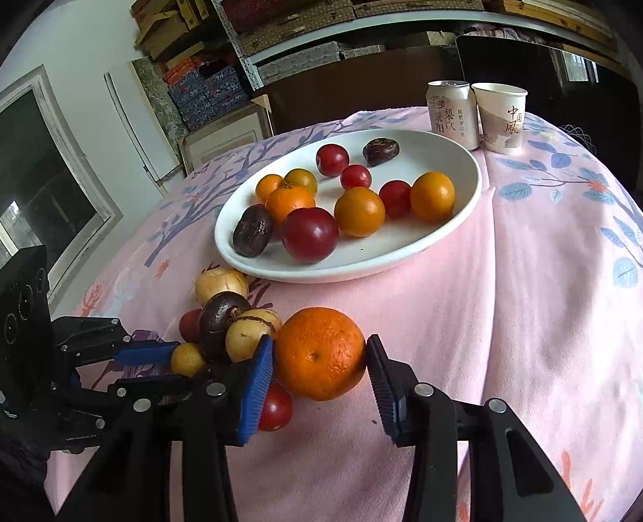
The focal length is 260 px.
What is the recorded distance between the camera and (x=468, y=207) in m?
0.143

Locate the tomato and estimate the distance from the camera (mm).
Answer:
[275, 406], 110 mm

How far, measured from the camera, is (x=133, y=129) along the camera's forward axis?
100.8 cm

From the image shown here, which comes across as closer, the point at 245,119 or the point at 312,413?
the point at 312,413

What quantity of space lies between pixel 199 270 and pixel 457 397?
0.256 m

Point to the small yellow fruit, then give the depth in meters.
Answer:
(188, 359), 0.146 meters

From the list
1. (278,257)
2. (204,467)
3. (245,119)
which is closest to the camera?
(204,467)

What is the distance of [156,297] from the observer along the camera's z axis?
9.94 inches

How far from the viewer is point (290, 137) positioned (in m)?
0.495

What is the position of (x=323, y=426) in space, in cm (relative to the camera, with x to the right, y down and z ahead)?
(0.1, 8.6, 11.4)

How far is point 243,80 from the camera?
104.1 centimetres

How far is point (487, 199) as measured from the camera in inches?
7.47

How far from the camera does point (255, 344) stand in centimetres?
12.6

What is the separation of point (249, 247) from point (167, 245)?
228 millimetres

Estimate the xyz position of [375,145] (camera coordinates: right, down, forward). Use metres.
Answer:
(0.062, -0.135, 0.272)

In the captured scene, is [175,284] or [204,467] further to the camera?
[175,284]

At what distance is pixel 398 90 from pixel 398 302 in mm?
1019

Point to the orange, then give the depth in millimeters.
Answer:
(319, 352), 105 millimeters

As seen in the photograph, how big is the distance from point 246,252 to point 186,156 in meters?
1.451

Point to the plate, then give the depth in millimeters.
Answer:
(452, 225), 138 millimeters

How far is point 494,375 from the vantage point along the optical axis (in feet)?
0.323
